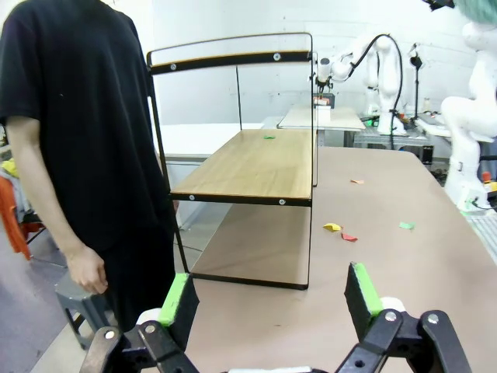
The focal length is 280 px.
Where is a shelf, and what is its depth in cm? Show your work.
Pixel: (256, 162)
Endpoints: (201, 163), (312, 168)
Size in pixels = √((312 - 201)² + (168 - 163)²) = 111 px
Real size ≈ 19.2 cm
Distance = focal length · real size / size in pixels = 280 · 19.2 / 111 = 48.4 cm
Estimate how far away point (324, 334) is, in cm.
33.9
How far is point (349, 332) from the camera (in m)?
0.34
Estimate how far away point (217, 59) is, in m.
0.29
